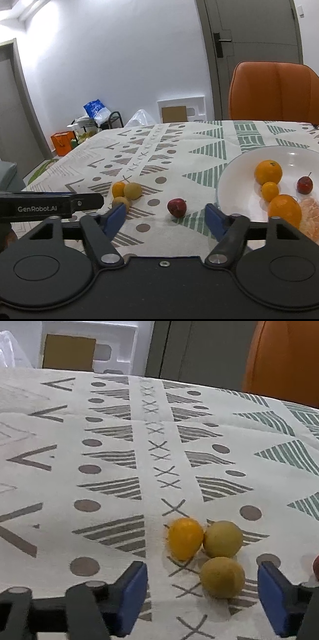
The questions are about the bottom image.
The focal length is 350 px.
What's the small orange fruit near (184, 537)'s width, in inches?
Something like 0.9 inches.

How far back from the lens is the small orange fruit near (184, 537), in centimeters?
Estimated at 22.4 centimeters.

